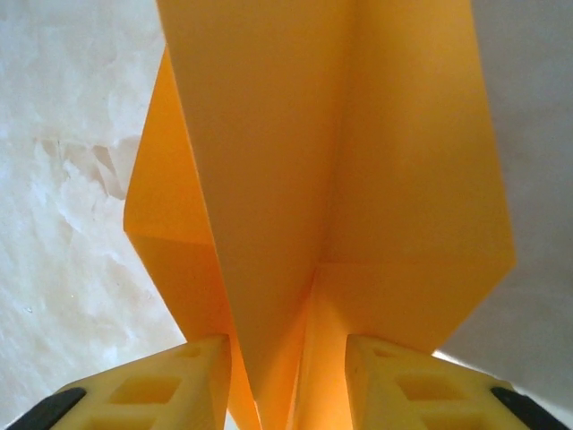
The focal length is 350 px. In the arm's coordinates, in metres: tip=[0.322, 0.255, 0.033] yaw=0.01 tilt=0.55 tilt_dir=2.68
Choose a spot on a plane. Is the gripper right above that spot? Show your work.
Plane: pixel (340, 170)
Spot straight below the gripper: (289, 351)
Error right in the picture ≈ 0.007 m
Error up in the picture ≈ 0.048 m
Picture right, in the arm's axes = (cos(yaw), sin(yaw)) = (cos(0.01), sin(0.01)) = (1.000, 0.010)
Picture up, in the arm's axes = (-sin(yaw), cos(yaw)) = (-0.010, 1.000)
Move = error right * picture right + error up * picture up = 0.007 * (1.000, 0.010) + 0.048 * (-0.010, 1.000) = (0.007, 0.048) m
New position = tip + move = (0.322, 0.255) + (0.007, 0.048) = (0.329, 0.303) m
Distance to move = sqrt(0.007^2 + 0.048^2) = 0.049 m
Lined up (within 0.02 m)? 0.049 >= 0.02, so no
